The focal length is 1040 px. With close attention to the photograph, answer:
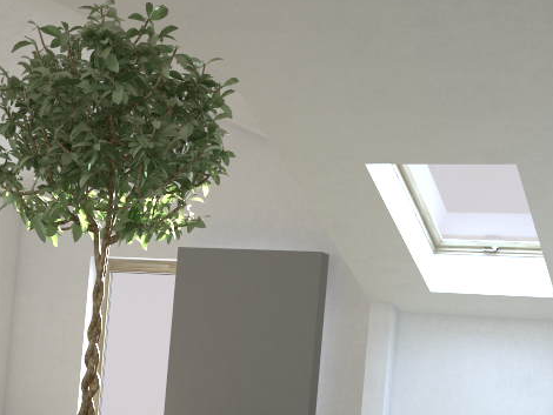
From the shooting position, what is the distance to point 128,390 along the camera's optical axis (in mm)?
11439

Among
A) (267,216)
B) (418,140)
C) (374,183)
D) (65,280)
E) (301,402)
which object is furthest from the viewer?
(65,280)

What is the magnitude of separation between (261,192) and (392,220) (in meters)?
3.29

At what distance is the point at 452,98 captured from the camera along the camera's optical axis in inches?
252

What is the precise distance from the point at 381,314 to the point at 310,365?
1.27 meters

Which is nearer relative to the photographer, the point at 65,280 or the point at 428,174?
the point at 428,174

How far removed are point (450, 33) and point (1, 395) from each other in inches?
306

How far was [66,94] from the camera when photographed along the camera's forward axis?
9.54 ft

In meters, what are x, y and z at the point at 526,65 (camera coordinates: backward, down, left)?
(-5.97, -0.79, -1.40)

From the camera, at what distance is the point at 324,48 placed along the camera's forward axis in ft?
20.7

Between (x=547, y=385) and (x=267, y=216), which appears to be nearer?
(x=547, y=385)

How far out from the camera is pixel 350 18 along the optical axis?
19.8 ft

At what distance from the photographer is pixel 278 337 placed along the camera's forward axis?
10.2 metres

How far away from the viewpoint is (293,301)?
33.5 ft

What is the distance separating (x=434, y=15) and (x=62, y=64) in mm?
3015

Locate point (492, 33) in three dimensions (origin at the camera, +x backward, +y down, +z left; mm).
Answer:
(-5822, -934, -1175)

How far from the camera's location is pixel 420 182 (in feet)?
26.3

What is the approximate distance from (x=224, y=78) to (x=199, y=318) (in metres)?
4.28

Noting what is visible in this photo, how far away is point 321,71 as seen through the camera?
6499mm

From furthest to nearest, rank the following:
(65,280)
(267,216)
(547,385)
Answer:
(65,280)
(267,216)
(547,385)

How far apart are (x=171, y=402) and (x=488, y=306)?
3.65 m

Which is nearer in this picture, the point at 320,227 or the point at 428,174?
the point at 428,174

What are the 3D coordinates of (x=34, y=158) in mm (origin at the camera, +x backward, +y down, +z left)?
(-3010, -129, 666)
